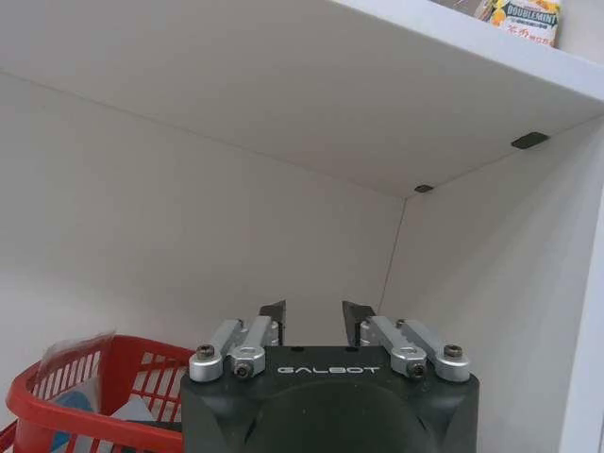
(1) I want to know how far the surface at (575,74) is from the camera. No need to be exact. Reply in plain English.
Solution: Depth: 173 mm.
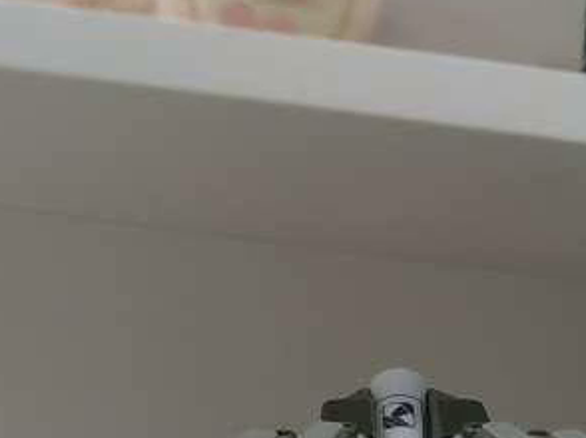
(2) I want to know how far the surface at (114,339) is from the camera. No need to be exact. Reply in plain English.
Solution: Depth: 421 mm.
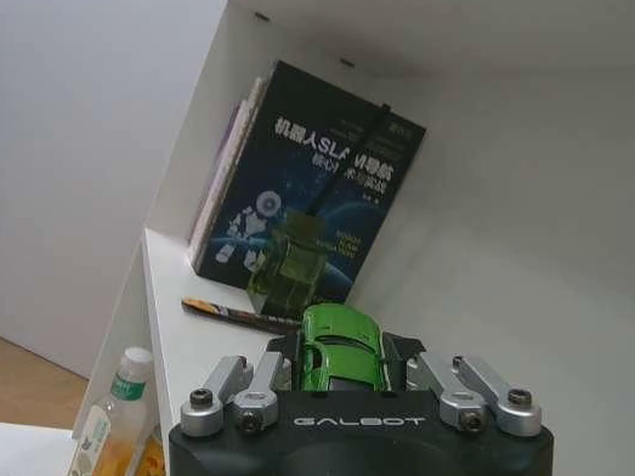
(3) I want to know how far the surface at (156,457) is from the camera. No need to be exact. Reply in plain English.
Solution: Depth: 637 mm.
